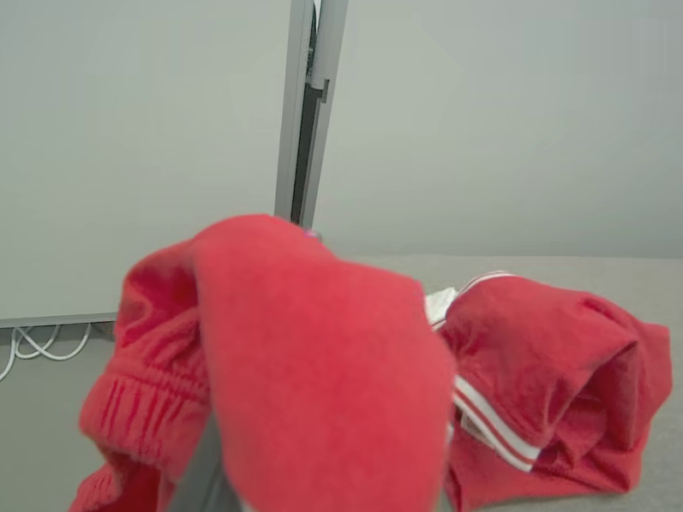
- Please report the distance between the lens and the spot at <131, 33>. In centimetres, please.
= 51
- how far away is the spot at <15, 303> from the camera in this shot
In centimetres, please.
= 65
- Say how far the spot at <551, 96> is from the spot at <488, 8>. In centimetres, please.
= 20
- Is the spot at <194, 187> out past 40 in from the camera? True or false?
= False
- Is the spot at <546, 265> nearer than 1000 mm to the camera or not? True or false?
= True
